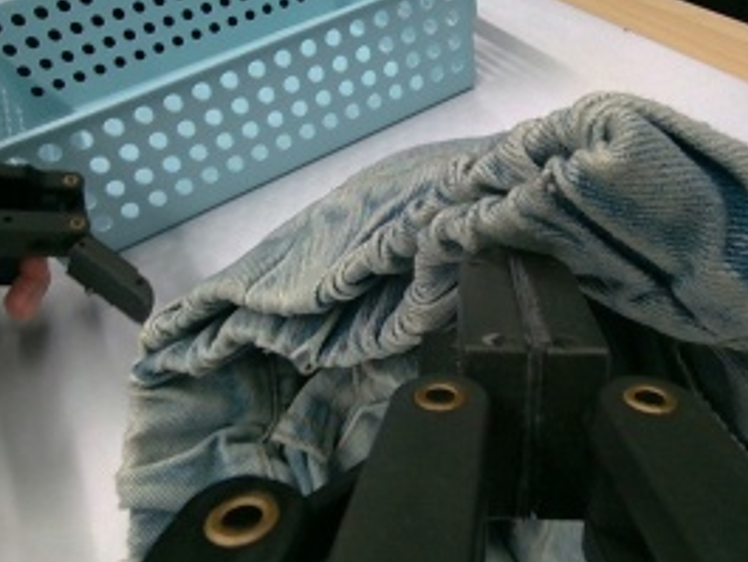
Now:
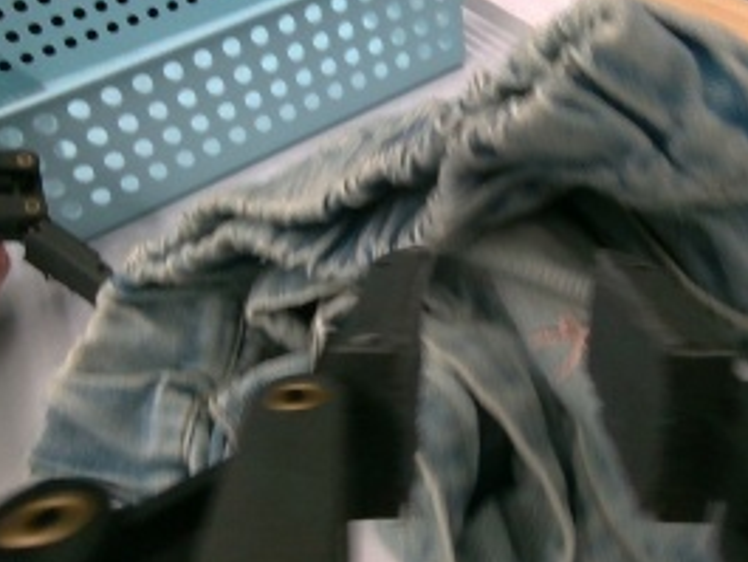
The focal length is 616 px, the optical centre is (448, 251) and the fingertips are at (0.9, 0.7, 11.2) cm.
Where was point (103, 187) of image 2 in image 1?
[132, 202]
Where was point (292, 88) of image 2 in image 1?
[311, 108]
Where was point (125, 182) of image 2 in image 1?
[153, 197]
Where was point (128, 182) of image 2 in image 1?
[156, 197]
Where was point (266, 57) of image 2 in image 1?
[288, 79]
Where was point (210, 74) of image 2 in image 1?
[236, 95]
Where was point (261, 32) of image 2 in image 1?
[283, 55]
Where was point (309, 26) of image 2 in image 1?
[328, 50]
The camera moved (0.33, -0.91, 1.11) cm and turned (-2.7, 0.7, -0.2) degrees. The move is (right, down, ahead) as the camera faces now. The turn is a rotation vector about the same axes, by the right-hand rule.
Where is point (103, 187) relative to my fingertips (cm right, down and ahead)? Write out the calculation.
Match in image 1: (132, 202)
Lens distortion: small
With the camera's turn undone = (132, 202) rotated by (2.7, -0.7, 0.2) degrees = (121, 171)
Parallax in x = 121 − 103 = 18 px
Pixels from centre = 121 − 448 = -327 px
Depth = (focal length × move right − pixels from centre × move ahead) ÷ parallax = (616 × 0.33 − (-327) × 1.11) ÷ 18 = (203.28 − (-362.97)) ÷ 18 = 566.25 ÷ 18 = 31.5 cm
Right of the camera = (x − centre x) × depth ÷ focal length = (103 − 448) × 31.5 ÷ 616 = -17.6 cm
Down from the camera = (y − centre y) × depth ÷ focal length = (187 − 251) × 31.5 ÷ 616 = -3.3 cm
From the fingertips = (right, down, depth) − fingertips = (-17.6, -3.3, 31.5) − (0.9, 0.7, 11.2) = (-18.5, -4.0, 20.3) cm
If I closed now, would that point be between the fingertips? no
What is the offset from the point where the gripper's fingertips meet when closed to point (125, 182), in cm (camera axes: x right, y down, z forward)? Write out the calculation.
Match in image 1: (153, 197)
Lens distortion: small
With the camera's turn undone = (153, 197) rotated by (2.7, -0.7, 0.2) degrees = (142, 166)
Parallax in x = 142 − 125 = 17 px
Pixels from centre = 142 − 448 = -306 px
Depth = (focal length × move right − pixels from centre × move ahead) ÷ parallax = (616 × 0.33 − (-306) × 1.11) ÷ 17 = (203.28 − (-339.66)) ÷ 17 = 542.94 ÷ 17 = 31.9 cm
Right of the camera = (x − centre x) × depth ÷ focal length = (125 − 448) × 31.9 ÷ 616 = -16.7 cm
Down from the camera = (y − centre y) × depth ÷ focal length = (182 − 251) × 31.9 ÷ 616 = -3.6 cm
From the fingertips = (right, down, depth) − fingertips = (-16.7, -3.6, 31.9) − (0.9, 0.7, 11.2) = (-17.6, -4.3, 20.7) cm
If I closed now, would that point be between the fingertips? no
